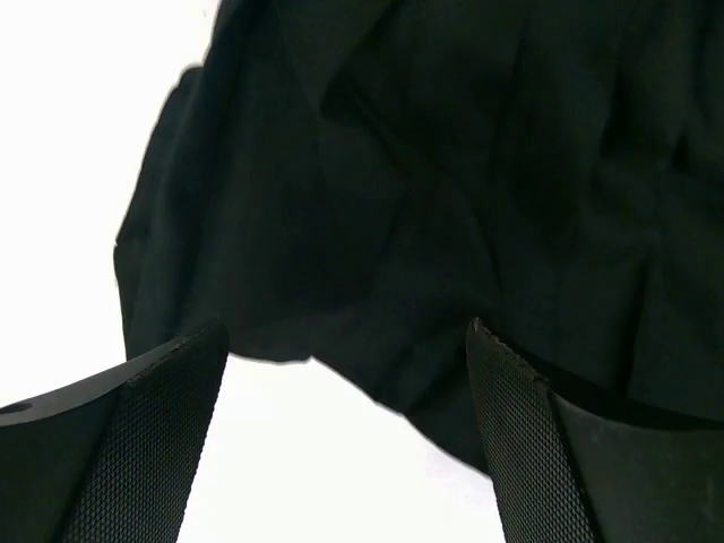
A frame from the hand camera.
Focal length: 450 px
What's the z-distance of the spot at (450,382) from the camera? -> 25.4 centimetres
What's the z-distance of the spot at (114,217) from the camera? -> 25.0 centimetres
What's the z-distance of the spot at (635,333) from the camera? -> 24.5 centimetres
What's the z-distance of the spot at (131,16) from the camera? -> 22.5 centimetres
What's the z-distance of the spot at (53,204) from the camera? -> 24.9 centimetres
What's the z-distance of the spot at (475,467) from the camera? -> 27.3 centimetres
